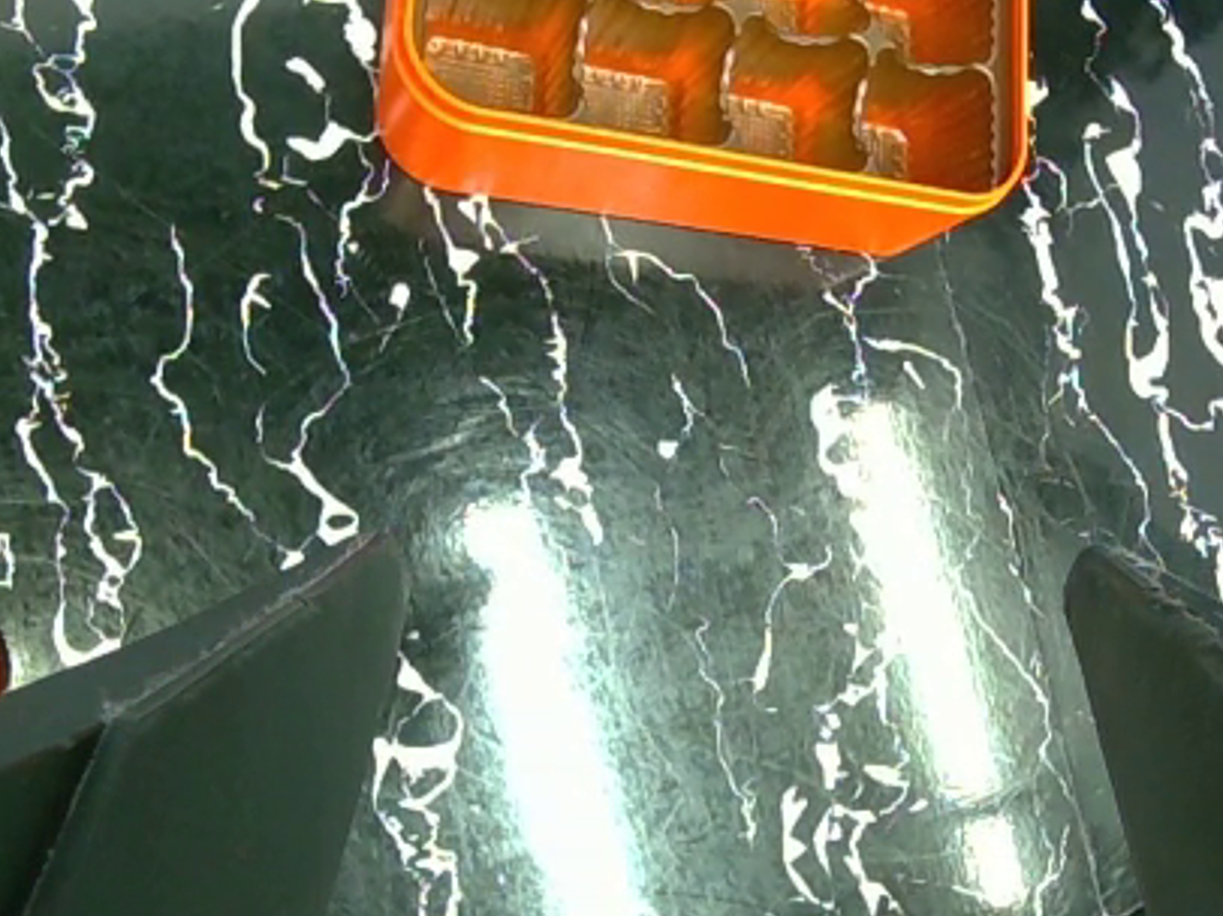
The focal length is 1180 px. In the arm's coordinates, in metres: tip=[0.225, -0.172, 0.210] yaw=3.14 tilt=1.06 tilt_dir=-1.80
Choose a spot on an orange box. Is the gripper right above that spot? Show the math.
Orange box: at (691, 73)
Spot straight below the gripper: (473, 587)
Gap right in the picture ≈ 0.052 m
Gap up in the picture ≈ 0.152 m
Picture right, in the arm's axes = (cos(yaw), sin(yaw)) = (cos(3.14), sin(3.14)) = (-1.000, 0.002)
Picture up, in the arm's axes = (-sin(yaw), cos(yaw)) = (-0.002, -1.000)
Move = gap right × picture right + gap up × picture up = 0.052 × (-1.000, 0.002) + 0.152 × (-0.002, -1.000) = (-0.052, -0.152) m
Target = tip + move = (0.225, -0.172) + (-0.052, -0.152) = (0.173, -0.324) m
Length of the move = √((-0.052)² + (-0.152)²) = 0.161 m
Lined up (within 0.02 m)? 0.161 ≥ 0.02, so no
